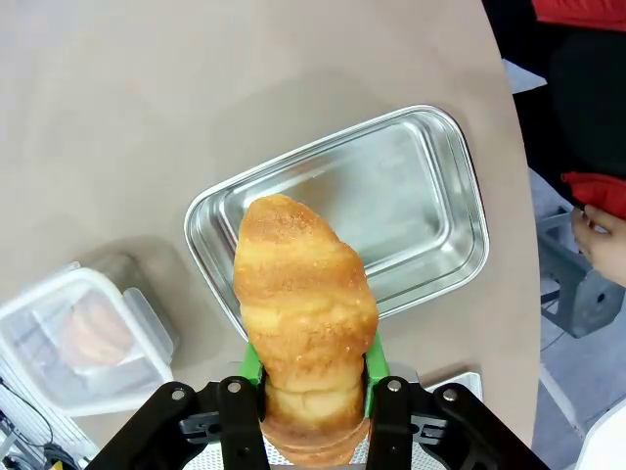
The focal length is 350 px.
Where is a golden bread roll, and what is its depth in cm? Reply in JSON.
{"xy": [309, 312], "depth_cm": 10.6}
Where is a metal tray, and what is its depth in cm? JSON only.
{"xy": [389, 180], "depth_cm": 25.9}
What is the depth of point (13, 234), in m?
0.267
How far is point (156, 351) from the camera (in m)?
0.242
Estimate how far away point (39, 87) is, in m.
0.221
